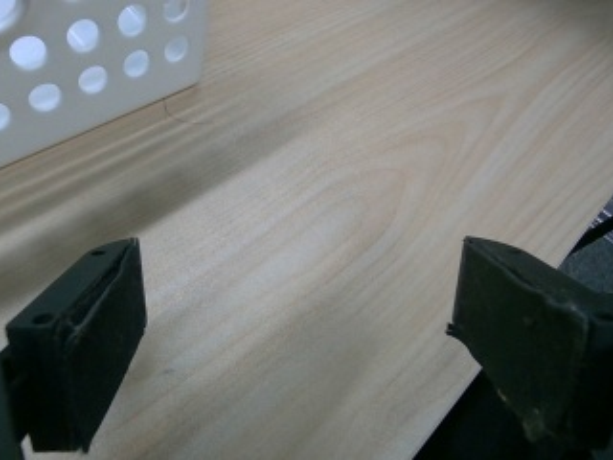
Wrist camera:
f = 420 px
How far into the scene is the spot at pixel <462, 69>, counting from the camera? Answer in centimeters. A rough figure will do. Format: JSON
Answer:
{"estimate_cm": 21}
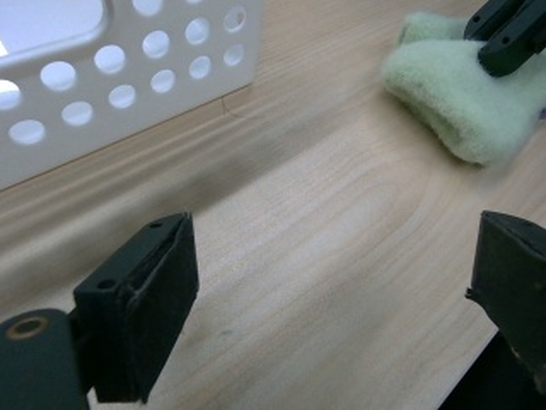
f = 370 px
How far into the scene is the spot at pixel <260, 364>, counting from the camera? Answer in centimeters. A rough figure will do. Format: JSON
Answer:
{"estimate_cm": 11}
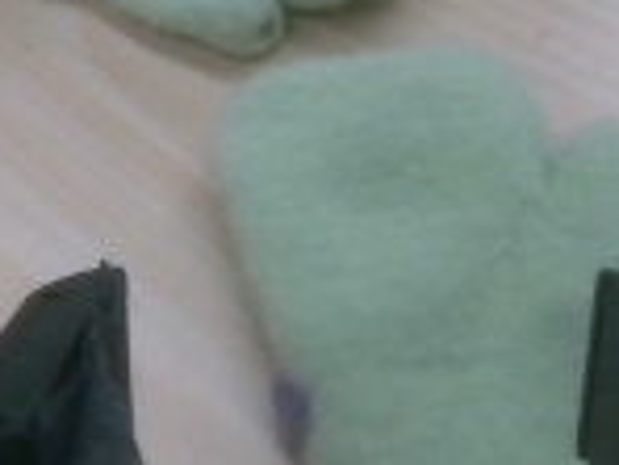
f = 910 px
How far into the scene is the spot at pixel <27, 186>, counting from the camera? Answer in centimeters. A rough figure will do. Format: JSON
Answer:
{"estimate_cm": 20}
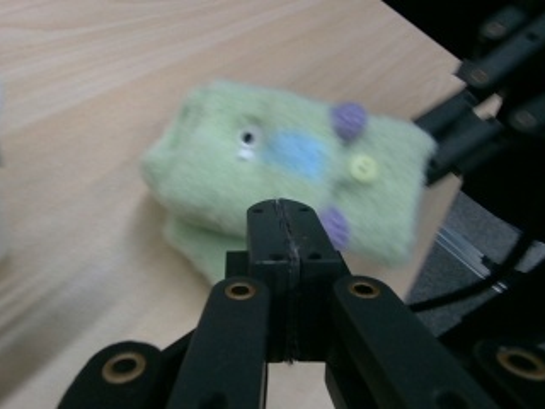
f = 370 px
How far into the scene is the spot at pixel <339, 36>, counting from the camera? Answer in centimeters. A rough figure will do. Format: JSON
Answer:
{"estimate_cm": 33}
